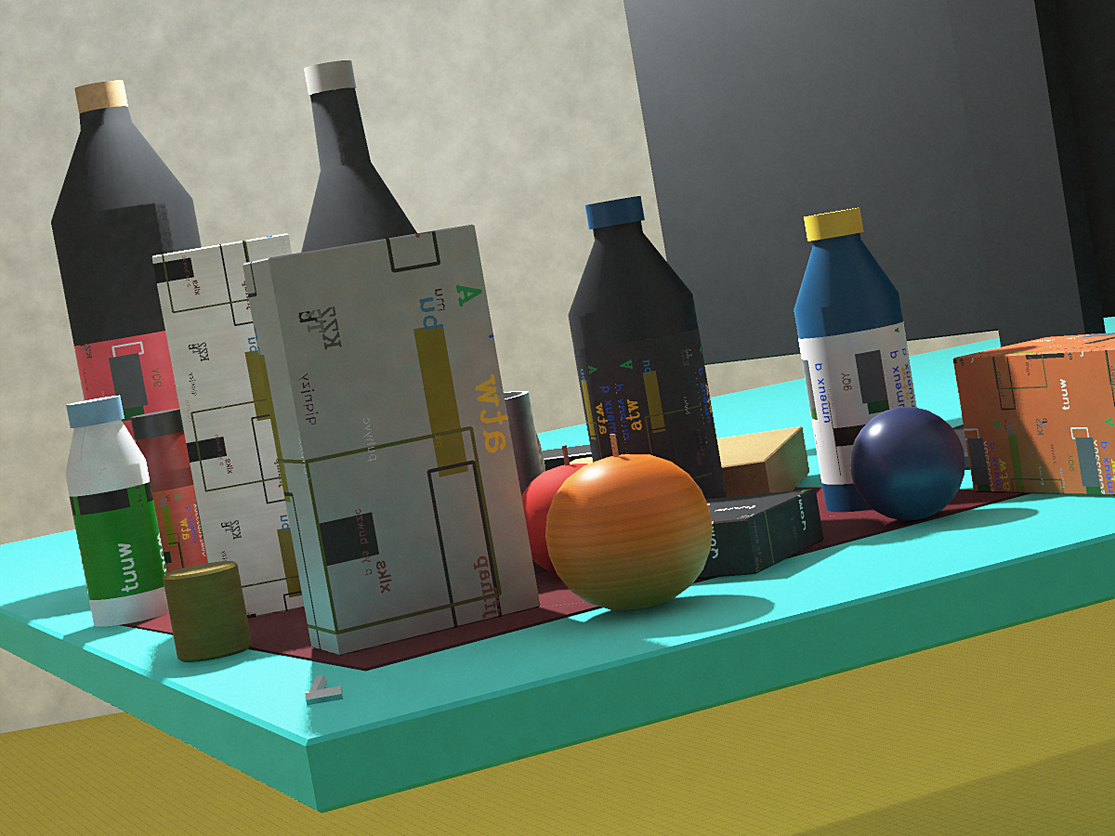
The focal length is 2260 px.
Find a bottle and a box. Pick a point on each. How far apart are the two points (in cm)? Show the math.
Bottle: pixel (848, 347), depth ≈ 118.5 cm
Box: pixel (391, 437), depth ≈ 102.5 cm
Difference in the image plane ≈ 23.2 cm
Depth difference = 118.5 − 102.5 = 16.0 cm
Total distance = √(difference in the image plane² + depth difference²) = √(23.2² + 16.0²) = 28.2 cm
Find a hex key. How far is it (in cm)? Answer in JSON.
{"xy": [321, 692], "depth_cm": 91.6}
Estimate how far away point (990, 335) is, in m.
4.53
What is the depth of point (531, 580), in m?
1.05
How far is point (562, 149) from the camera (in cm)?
447.2
